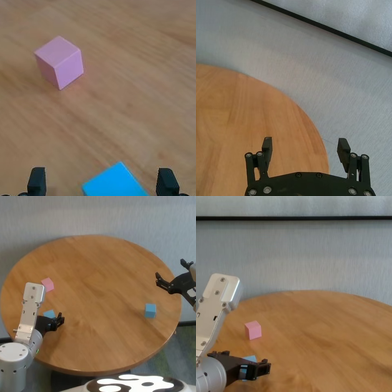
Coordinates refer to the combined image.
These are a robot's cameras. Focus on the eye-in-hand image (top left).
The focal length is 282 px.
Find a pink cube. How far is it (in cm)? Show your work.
Location: (59, 62)
Opposite edges: (48, 42), (73, 80)
Span in the image = sqrt((73 - 48)**2 + (80 - 42)**2) = 45 px
Actual span ~ 4.1 cm
Depth = focal length * actual span / span in the image = 282 * 4.1 / 45 = 25.7 cm
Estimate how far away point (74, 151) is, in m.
0.219
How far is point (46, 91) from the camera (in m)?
0.260
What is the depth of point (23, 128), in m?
0.237
